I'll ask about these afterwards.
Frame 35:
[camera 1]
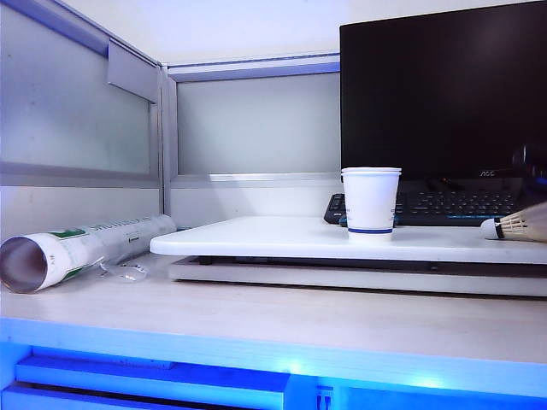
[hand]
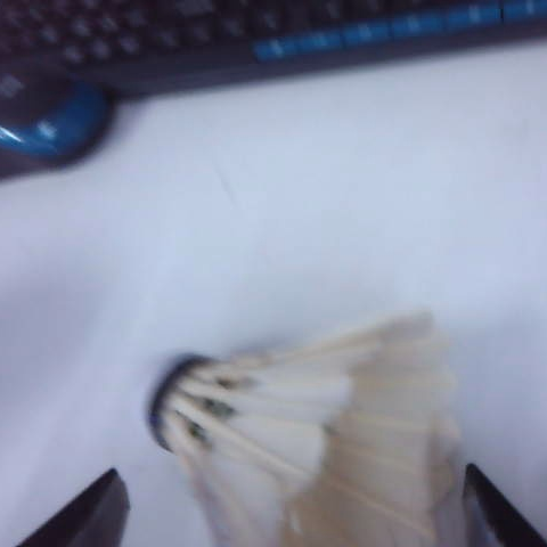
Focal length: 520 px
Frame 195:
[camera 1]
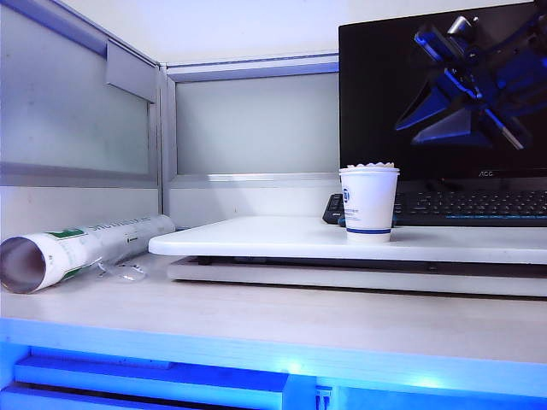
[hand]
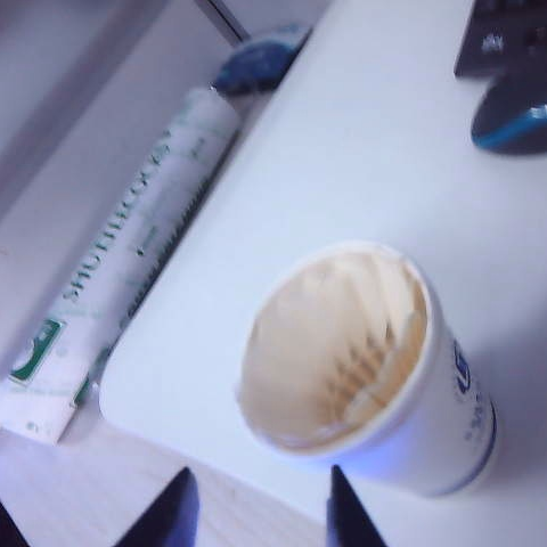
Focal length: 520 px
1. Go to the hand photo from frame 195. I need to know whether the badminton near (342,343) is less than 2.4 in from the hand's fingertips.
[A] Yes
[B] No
[B] No
